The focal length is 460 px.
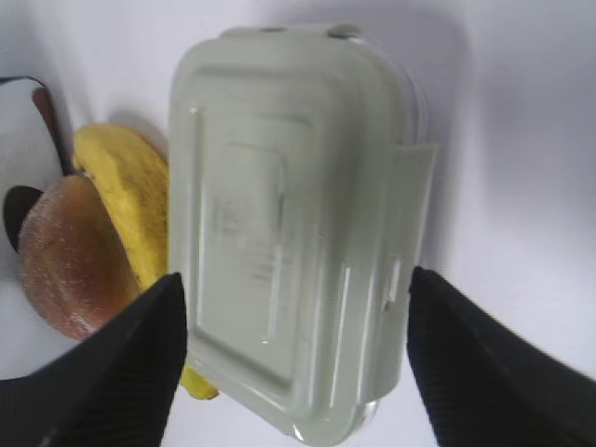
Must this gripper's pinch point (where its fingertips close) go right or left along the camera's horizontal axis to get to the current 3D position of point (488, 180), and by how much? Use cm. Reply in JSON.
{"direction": "right", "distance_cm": 6.9}

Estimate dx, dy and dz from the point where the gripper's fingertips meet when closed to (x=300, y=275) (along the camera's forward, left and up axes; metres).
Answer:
(0.030, -0.001, 0.003)

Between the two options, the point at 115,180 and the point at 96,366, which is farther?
the point at 115,180

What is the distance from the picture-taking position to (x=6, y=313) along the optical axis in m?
0.304

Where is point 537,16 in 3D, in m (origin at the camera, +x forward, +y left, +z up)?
(0.148, -0.076, 0.061)

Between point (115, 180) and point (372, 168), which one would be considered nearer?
point (372, 168)

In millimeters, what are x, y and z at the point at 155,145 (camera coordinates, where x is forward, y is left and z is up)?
(286, 90, 38)

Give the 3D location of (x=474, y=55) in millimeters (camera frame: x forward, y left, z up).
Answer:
(162, -61, 53)

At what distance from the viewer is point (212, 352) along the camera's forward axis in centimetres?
18.8

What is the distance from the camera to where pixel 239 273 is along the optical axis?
17.1 cm

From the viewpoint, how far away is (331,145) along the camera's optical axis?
13.7 cm

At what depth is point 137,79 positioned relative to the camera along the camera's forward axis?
0.285 meters

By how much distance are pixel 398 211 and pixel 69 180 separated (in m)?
0.245

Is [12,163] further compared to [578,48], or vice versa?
[12,163]

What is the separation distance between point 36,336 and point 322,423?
0.253 metres

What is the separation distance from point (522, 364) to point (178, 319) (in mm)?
74

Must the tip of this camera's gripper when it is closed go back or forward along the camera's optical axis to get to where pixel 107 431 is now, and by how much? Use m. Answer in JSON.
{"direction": "back", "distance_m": 0.049}

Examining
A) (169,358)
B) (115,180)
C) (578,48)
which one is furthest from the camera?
(115,180)

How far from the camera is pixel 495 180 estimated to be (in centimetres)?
16.4

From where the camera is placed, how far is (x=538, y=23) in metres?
0.148

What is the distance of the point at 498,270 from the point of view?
17.0 centimetres

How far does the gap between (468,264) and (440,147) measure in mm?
46

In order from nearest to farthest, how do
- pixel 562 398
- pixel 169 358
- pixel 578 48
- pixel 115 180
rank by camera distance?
pixel 562 398
pixel 169 358
pixel 578 48
pixel 115 180

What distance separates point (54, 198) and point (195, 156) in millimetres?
164

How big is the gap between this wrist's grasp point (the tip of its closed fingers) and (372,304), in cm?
3.2

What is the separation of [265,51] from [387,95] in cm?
4.6
